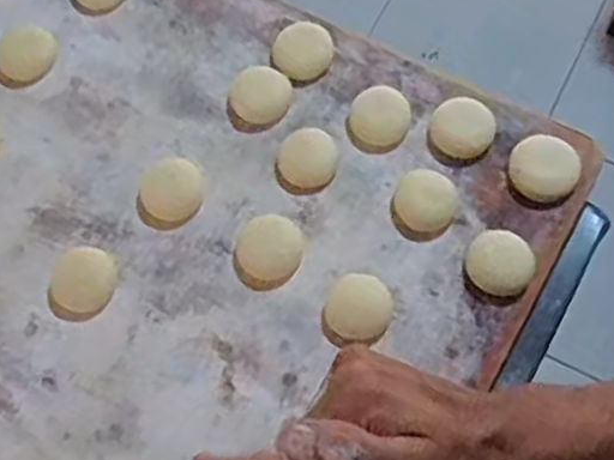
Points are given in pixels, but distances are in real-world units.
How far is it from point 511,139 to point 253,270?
0.633ft

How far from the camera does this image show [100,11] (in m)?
0.63

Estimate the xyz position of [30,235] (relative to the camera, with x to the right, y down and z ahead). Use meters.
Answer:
(-0.186, 0.003, 0.561)

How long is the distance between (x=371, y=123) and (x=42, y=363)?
0.865ft

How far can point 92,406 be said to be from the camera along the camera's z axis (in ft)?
1.69

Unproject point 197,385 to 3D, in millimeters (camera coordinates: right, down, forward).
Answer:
(-67, 95, 513)

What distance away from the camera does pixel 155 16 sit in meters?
0.62

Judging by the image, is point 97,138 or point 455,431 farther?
point 97,138

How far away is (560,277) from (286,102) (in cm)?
21.9

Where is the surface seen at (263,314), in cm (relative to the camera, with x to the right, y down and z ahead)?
(-2.8, 5.3, 52.5)

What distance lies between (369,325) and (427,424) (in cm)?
17.2

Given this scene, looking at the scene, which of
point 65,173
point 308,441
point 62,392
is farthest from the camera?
point 65,173

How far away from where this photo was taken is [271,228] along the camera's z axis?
54.0 centimetres

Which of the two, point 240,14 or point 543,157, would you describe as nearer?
point 543,157

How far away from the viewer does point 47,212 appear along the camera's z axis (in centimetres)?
56.6

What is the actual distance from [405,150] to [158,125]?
0.569 feet

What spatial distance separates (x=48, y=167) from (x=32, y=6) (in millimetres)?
142

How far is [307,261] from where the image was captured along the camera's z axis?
534 millimetres

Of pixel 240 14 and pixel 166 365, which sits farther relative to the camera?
pixel 240 14

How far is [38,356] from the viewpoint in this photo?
1.737 ft

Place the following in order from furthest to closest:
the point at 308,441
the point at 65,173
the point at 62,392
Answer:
the point at 65,173 > the point at 62,392 > the point at 308,441

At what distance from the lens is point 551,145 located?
535 millimetres

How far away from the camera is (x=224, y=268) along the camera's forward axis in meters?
0.54
